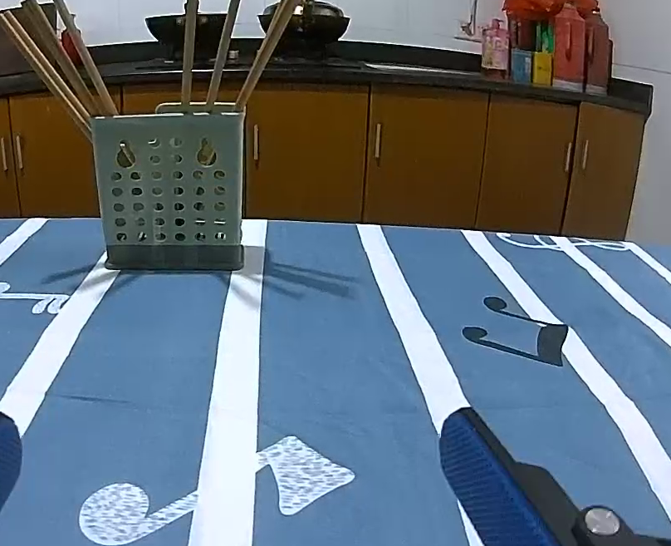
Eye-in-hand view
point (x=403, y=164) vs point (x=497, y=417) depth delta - 4 ft
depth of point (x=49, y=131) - 5 ft
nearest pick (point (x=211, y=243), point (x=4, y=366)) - Point (x=4, y=366)
